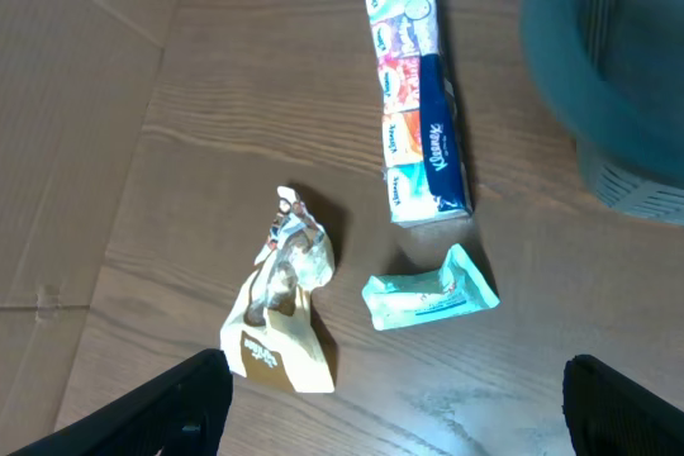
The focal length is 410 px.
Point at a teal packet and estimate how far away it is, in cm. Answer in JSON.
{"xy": [409, 299], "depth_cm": 38.1}
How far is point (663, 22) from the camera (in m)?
0.369
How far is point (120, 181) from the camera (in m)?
0.573
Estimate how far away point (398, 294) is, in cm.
38.5
